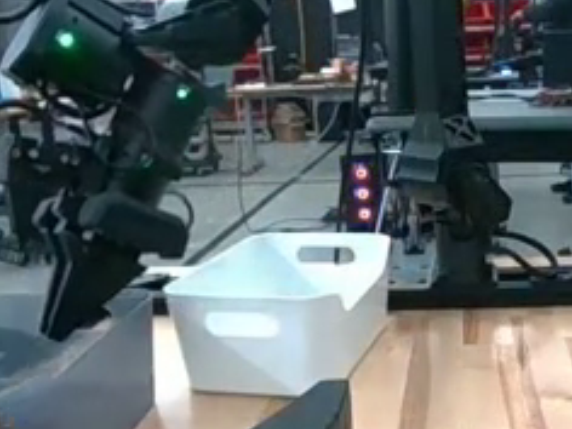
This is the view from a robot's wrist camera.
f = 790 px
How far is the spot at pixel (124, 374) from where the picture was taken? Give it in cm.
51.5cm.
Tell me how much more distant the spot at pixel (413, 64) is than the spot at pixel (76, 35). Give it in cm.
16.4cm.
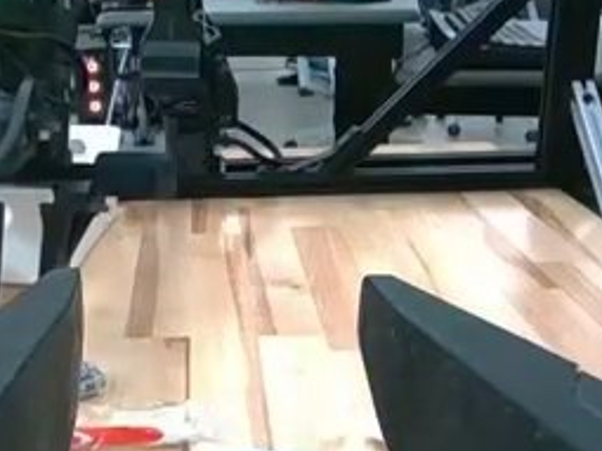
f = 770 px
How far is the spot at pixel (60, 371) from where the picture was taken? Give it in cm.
8.7cm.
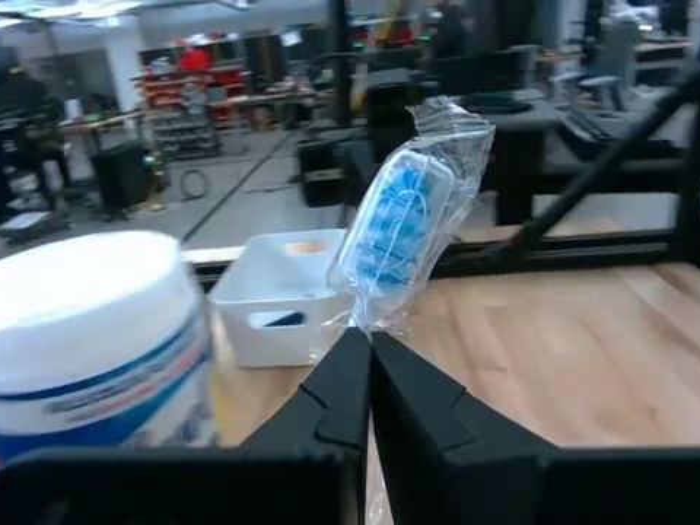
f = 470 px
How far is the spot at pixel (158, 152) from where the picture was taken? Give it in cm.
462.2cm.
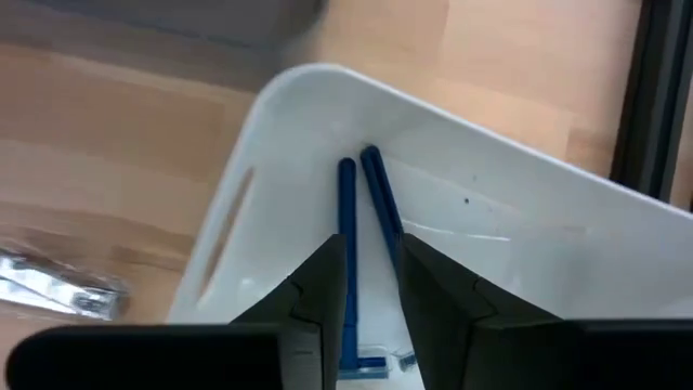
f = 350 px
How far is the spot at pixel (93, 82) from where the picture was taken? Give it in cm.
19.3cm.
